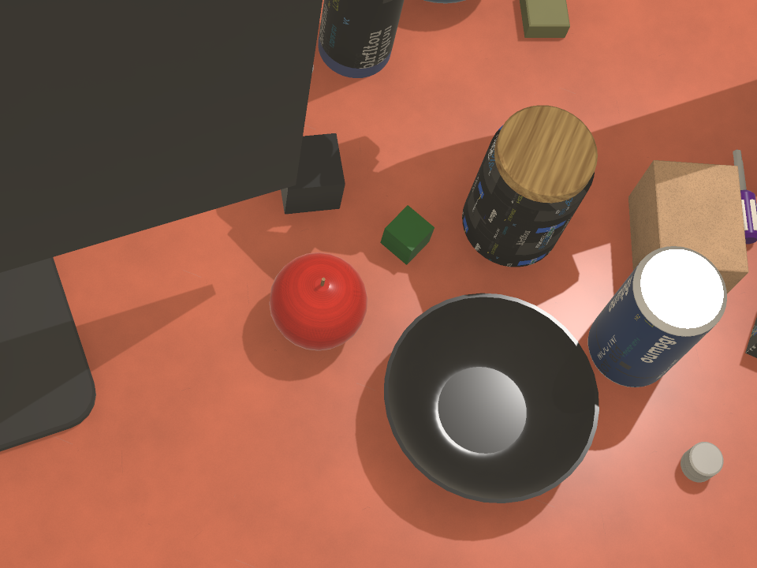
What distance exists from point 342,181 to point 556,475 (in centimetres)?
26.6

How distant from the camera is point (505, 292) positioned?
1006 millimetres

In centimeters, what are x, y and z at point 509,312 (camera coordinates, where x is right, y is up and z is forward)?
(9.7, -2.1, 96.7)

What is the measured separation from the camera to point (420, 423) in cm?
94.9

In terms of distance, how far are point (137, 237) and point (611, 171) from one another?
1.247 feet

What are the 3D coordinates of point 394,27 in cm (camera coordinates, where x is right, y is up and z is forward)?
(1.3, 19.9, 101.7)

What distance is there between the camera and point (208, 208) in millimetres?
876

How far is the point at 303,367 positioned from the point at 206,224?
13.4 centimetres

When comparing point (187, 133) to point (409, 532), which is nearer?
point (187, 133)

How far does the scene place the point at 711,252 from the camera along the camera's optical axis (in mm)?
966

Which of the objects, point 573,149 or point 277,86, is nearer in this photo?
point 277,86

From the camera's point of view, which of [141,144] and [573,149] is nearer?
[141,144]

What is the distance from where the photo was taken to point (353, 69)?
1.05 m

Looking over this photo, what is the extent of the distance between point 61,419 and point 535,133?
38.6 centimetres

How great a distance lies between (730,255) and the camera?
3.173 ft

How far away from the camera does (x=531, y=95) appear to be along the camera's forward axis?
1.07 meters

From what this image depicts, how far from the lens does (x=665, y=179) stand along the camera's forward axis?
985 mm
